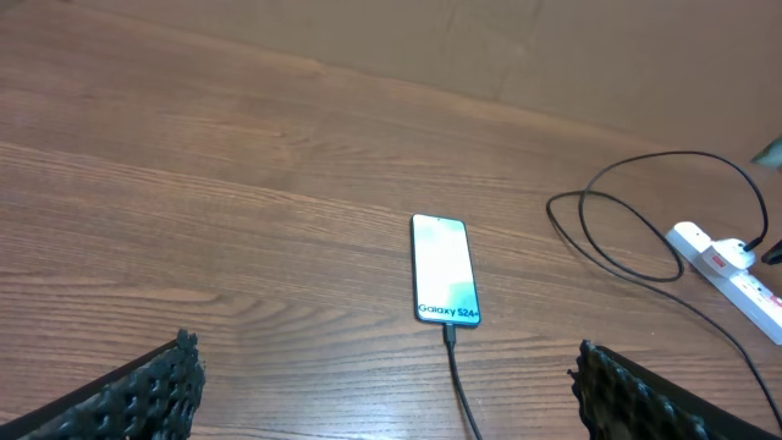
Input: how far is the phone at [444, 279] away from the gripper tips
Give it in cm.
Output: About 38.2 cm.
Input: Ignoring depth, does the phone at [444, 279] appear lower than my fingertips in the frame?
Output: No.
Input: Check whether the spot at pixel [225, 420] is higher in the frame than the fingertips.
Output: No.
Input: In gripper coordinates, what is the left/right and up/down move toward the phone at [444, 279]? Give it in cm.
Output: 6.1 cm right and 19.7 cm down.
